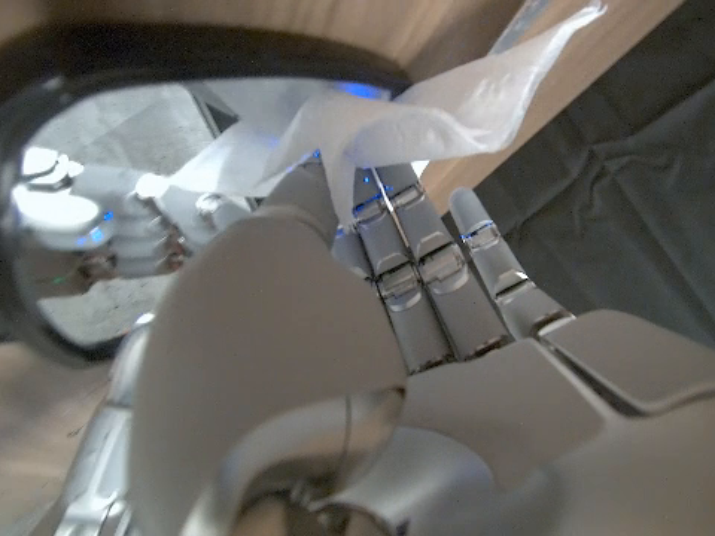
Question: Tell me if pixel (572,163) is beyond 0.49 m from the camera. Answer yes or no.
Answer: No

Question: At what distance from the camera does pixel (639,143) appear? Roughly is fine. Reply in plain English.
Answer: Looking through the camera, pixel (639,143) is about 33 cm away.

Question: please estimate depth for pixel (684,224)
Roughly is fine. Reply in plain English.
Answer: Relative to the camera, pixel (684,224) sits at a depth of 32 cm.

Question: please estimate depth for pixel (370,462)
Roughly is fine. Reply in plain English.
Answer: The distance between the lens and pixel (370,462) is 5 cm.

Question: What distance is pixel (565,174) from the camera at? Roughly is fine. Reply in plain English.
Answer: In camera coordinates, pixel (565,174) has a depth of 39 cm.

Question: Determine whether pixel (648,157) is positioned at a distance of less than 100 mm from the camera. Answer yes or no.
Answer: No

